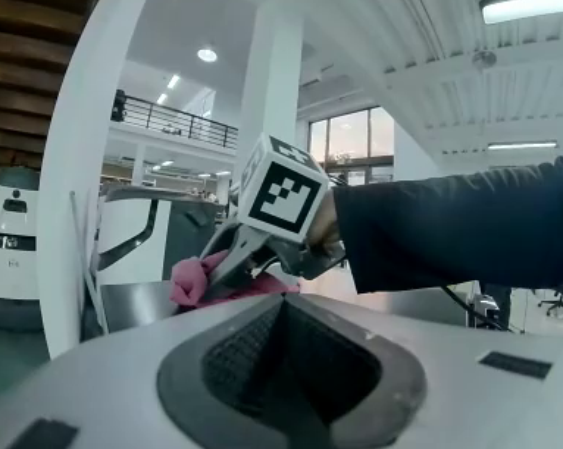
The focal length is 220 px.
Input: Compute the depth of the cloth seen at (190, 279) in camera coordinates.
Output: 21.2cm.
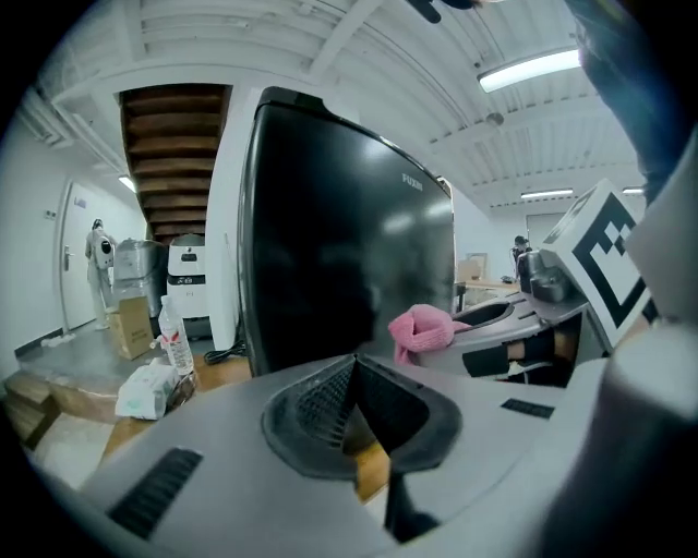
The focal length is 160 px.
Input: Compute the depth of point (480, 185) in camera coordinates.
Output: 297.2cm.
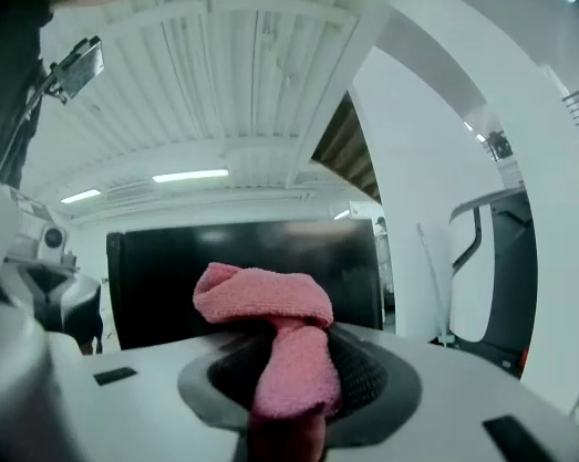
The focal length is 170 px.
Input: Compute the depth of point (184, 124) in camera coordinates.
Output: 176.9cm.
